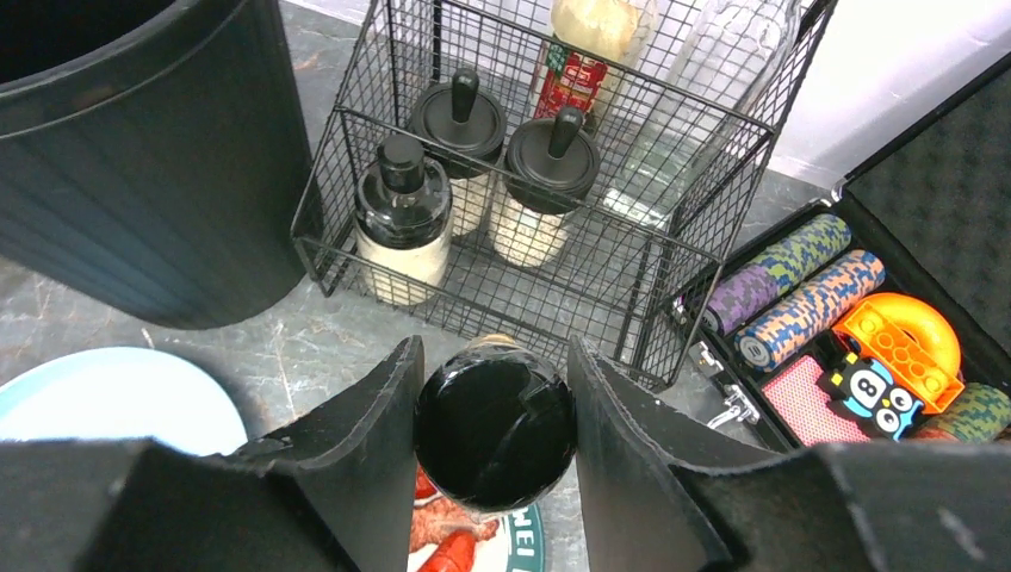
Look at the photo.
the round black lid located at (x=495, y=435) depth (from camera):
5 inches
